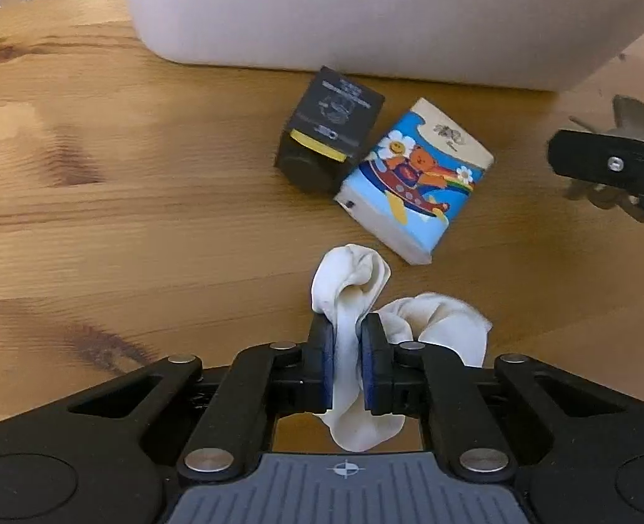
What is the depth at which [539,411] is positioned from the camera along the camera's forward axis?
71 millimetres

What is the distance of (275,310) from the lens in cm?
19.4

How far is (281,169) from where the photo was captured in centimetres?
20.1

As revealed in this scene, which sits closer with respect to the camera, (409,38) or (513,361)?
(513,361)

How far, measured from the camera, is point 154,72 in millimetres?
210

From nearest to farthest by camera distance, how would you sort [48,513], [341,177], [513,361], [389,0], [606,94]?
[48,513] < [513,361] < [389,0] < [341,177] < [606,94]

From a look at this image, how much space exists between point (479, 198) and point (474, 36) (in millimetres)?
83

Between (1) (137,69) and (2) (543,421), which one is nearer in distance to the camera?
(2) (543,421)

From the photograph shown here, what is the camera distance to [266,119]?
0.710 feet

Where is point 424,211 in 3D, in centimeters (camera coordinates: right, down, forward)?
(4.5, -2.2, 19.9)

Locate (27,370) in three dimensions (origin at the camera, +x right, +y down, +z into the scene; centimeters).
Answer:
(-12.3, 4.7, 16.2)

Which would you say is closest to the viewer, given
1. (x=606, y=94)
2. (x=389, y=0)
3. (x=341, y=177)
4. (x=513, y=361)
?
(x=513, y=361)

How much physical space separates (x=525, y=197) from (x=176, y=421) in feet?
0.715

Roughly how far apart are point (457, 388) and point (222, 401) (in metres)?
0.043

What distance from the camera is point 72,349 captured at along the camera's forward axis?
0.171m

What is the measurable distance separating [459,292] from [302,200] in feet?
0.277

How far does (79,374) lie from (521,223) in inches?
8.84

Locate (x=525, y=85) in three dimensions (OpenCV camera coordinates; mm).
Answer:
(119, -103, 241)

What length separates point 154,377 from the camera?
0.088 m

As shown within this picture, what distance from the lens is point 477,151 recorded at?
21.6 centimetres

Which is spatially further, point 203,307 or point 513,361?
point 203,307

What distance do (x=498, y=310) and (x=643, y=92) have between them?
0.843 feet

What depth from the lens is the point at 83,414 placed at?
0.076m
